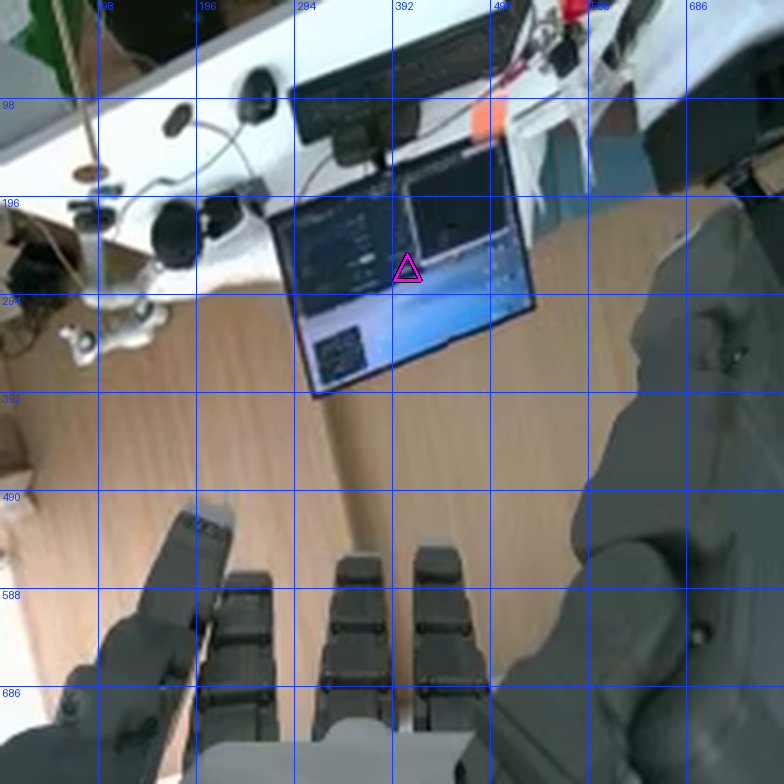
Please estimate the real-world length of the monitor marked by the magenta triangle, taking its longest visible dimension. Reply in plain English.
Around 53.1 centimeters, longest side.
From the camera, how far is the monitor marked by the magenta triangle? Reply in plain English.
The depth is 107.7 centimeters.
